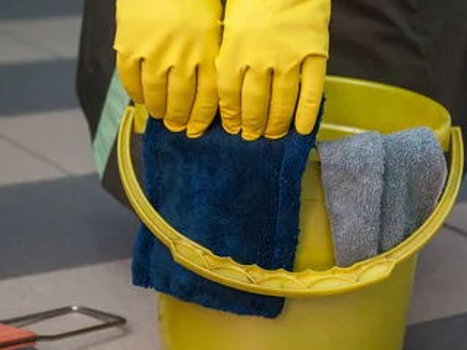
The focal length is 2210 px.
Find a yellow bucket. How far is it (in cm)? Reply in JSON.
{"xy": [318, 295], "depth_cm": 189.2}
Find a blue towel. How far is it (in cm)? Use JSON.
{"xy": [221, 210], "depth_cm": 189.3}
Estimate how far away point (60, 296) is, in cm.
226.5
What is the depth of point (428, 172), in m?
1.93
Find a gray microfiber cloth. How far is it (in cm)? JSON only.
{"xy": [379, 189], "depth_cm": 190.1}
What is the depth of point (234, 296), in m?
1.92
